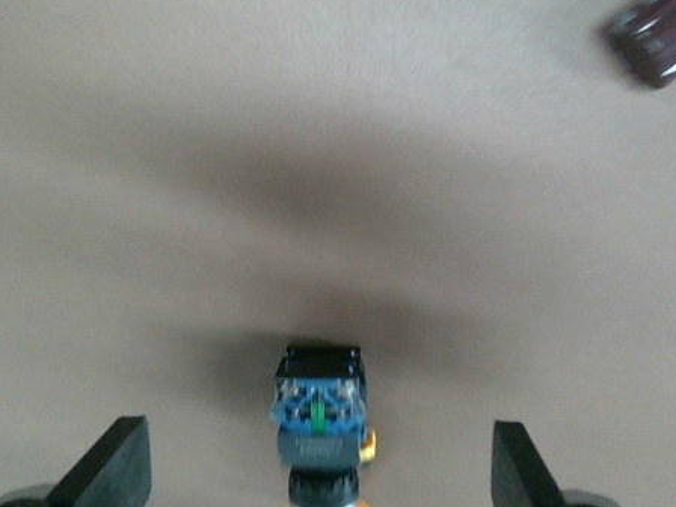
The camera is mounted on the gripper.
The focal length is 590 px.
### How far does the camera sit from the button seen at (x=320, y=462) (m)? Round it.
0.23m

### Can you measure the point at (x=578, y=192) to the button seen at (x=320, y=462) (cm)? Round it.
15cm

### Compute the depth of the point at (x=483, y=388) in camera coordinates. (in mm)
252mm

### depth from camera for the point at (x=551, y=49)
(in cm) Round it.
21cm

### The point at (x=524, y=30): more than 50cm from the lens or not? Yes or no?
no

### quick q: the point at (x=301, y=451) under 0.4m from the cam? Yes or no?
yes

